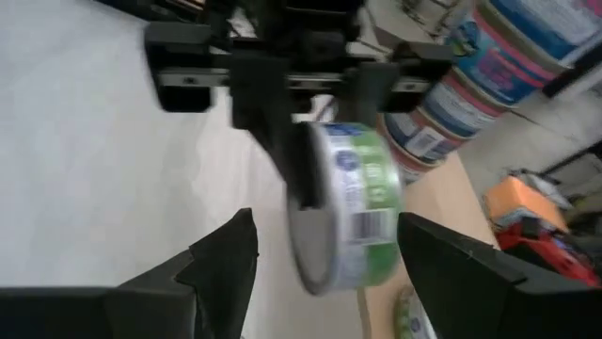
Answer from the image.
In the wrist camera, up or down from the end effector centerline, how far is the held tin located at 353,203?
Up: 2 mm
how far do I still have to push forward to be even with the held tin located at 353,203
Approx. 10 mm
